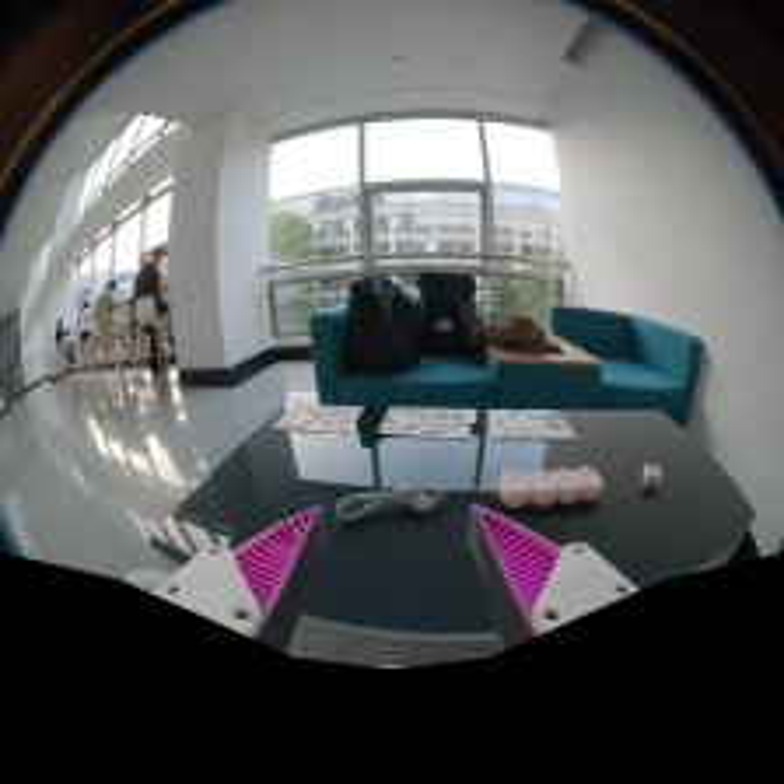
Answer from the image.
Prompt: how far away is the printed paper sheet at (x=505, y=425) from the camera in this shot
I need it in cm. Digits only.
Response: 70.2

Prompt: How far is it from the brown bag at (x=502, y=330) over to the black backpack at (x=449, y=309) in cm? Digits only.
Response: 38.4

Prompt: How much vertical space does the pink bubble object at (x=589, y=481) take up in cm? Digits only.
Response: 3.4

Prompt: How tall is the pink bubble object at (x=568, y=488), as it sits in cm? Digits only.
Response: 3.3

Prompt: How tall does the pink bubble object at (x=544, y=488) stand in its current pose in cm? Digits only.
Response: 3.4

